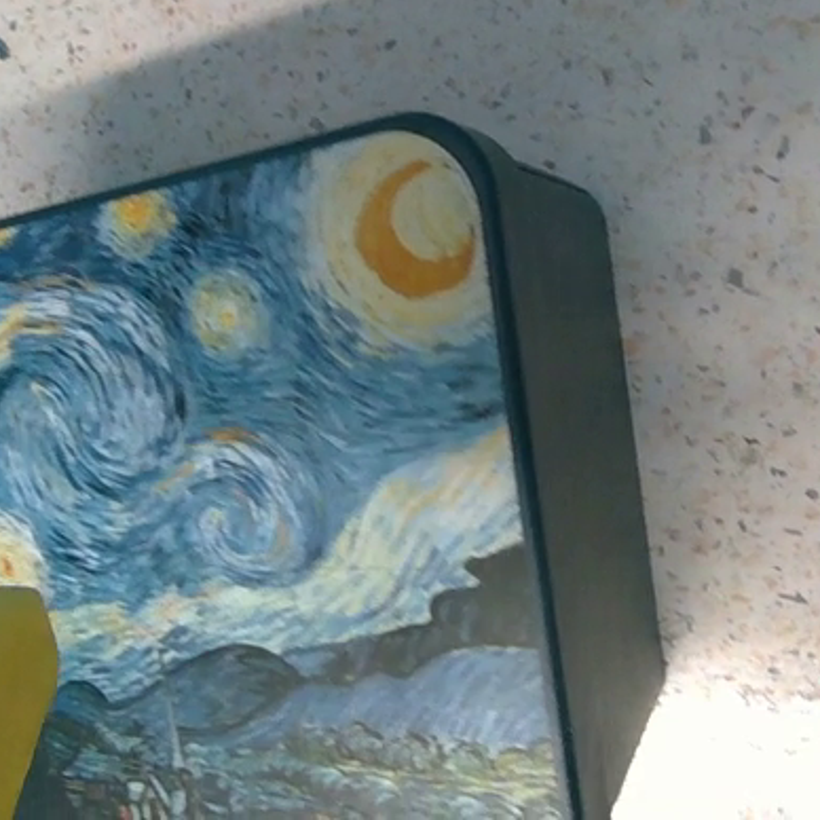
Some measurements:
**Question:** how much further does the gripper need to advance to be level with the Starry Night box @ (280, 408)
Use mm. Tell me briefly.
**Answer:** Looks like 45 mm.

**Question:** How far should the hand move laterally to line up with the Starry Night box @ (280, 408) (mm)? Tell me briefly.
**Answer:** Around 29 mm left.

